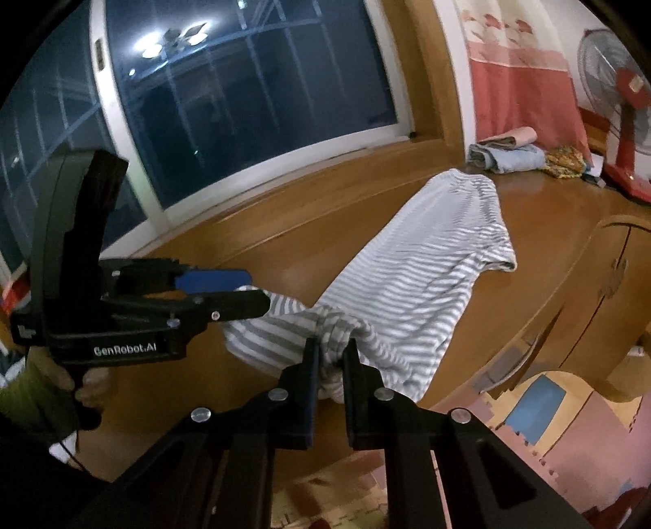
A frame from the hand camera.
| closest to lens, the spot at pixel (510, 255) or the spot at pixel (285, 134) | spot at pixel (510, 255) |
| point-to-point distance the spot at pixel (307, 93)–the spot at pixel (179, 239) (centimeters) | 43.5 |
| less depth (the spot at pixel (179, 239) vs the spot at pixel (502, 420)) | spot at pixel (179, 239) |
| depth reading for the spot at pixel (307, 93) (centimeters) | 46.6 |
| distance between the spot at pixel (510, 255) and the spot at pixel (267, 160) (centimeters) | 52.1 |
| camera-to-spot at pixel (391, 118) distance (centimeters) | 55.3 |
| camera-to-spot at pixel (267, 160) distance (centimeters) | 52.5 |
